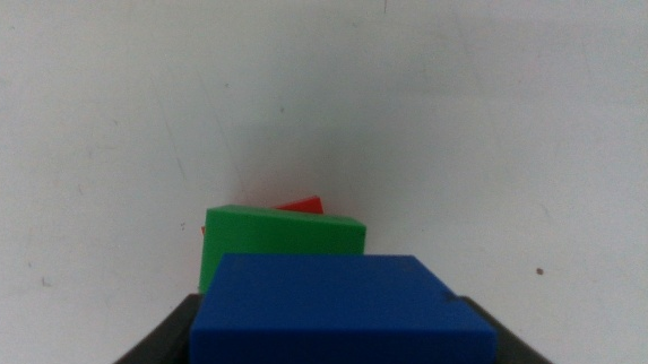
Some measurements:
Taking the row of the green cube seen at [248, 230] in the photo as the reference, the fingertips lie below it.
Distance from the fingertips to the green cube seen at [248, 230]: 7.6 centimetres.
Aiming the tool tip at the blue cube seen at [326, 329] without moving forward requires 0.1 centimetres right and 0.2 centimetres up.
